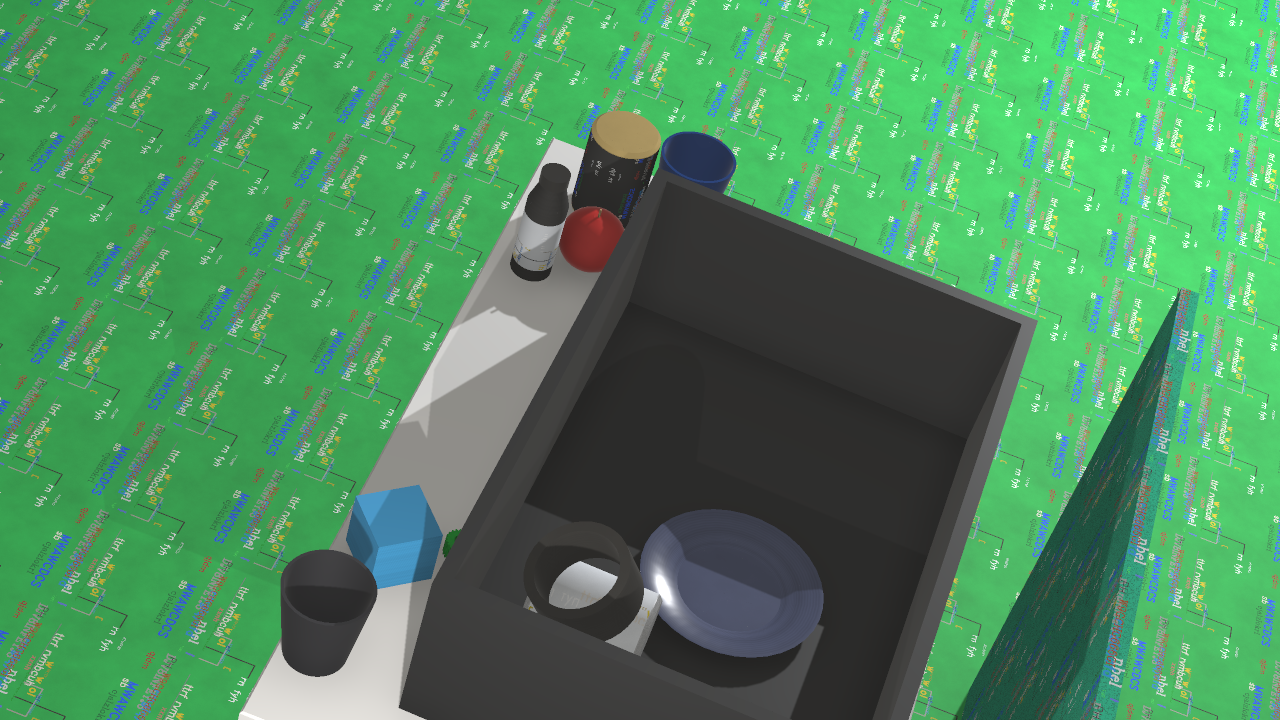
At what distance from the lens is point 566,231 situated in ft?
8.397

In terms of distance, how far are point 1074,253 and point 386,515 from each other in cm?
181.0

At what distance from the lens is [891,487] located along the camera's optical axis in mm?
2470

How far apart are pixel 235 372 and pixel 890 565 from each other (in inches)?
44.36

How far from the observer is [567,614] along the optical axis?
6.925 ft

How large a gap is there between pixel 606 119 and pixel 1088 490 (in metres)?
0.672

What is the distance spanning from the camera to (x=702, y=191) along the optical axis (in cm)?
245.8

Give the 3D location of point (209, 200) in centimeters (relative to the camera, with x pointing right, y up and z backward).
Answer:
(-58.8, 21.8, -342.3)

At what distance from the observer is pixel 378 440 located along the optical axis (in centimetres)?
318.5

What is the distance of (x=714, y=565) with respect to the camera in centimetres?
234.0

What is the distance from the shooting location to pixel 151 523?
3008 mm

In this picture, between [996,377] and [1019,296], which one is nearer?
[996,377]

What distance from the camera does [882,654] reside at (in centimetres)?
231.6

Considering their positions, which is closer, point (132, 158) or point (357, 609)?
point (357, 609)

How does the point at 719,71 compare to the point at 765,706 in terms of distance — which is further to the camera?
the point at 719,71

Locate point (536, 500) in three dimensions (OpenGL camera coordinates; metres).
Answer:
(-0.097, -0.132, -2.351)

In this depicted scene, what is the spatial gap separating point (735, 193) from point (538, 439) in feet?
4.892
